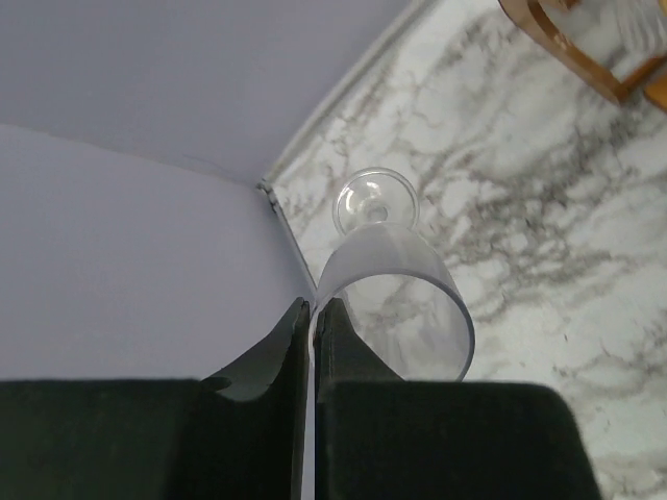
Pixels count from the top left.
Q: how far apart the point at (430, 181) and the point at (630, 60)
[inches] No need to be exact.
A: roughly 10 inches
Q: Which sits closer to the camera, the point at (316, 108) or the point at (147, 106), in this frame?
A: The point at (147, 106) sits closer.
Q: How far do you reckon the point at (572, 328) is from the point at (147, 106) in inches? No need to be exact.
A: Straight line: 24 inches.
